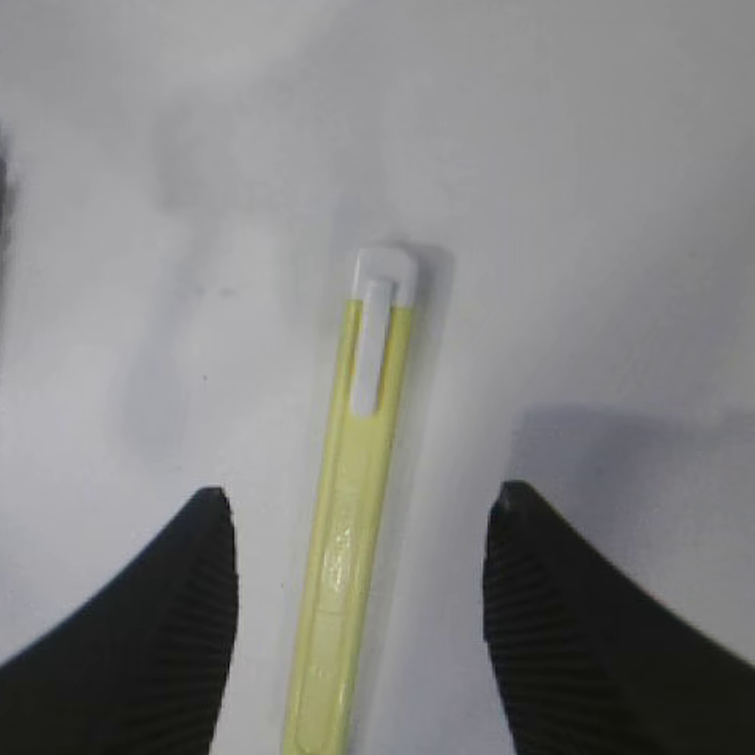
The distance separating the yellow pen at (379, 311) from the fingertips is 5.9 cm.
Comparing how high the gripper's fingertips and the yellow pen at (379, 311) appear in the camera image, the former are lower.
